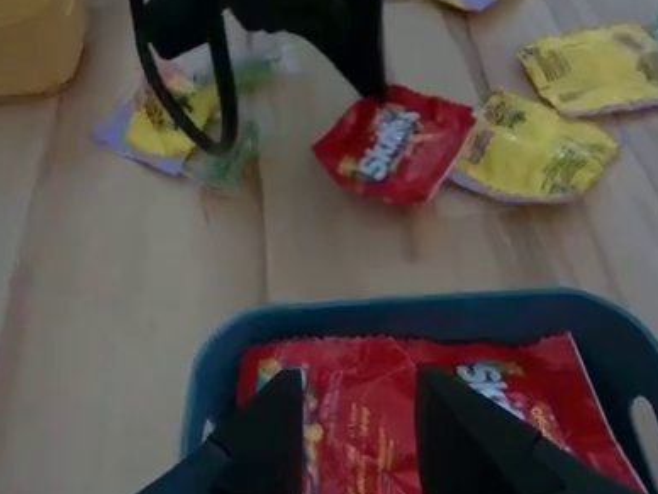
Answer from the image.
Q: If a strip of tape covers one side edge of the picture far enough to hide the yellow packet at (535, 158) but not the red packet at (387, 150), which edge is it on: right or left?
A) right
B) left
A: A) right
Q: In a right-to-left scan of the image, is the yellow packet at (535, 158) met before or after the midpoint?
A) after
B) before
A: B) before
